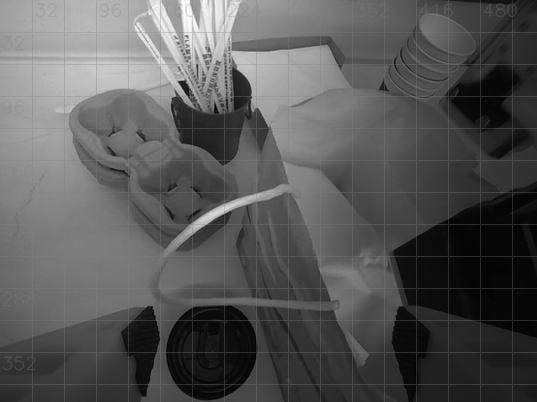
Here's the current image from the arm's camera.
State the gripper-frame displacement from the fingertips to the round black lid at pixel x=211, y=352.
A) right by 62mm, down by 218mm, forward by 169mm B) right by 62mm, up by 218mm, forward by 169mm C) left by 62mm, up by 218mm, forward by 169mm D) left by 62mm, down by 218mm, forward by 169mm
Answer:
D)
